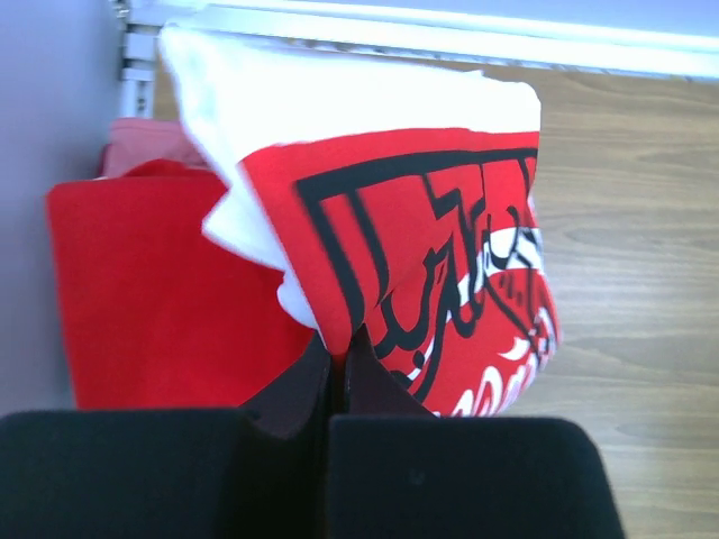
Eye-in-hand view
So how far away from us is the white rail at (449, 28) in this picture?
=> 366 mm
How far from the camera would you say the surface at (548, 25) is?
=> 369 mm
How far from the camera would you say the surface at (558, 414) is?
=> 376 mm
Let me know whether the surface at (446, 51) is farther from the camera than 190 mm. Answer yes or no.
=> yes
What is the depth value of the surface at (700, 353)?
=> 382 mm
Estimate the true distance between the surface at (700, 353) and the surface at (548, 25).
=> 313 mm
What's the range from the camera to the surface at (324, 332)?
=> 122 mm
